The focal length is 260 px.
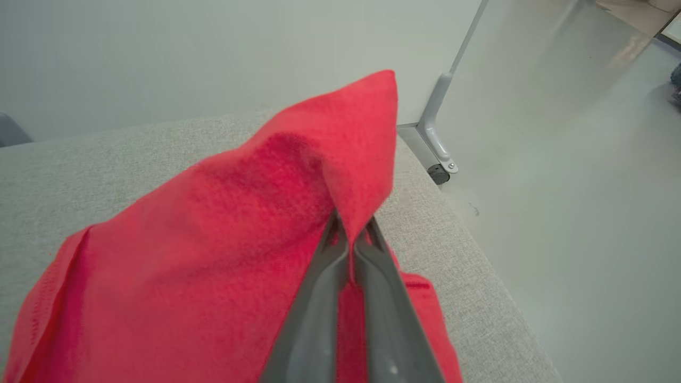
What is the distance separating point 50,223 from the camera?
17.3cm

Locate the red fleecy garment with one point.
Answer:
(213, 239)
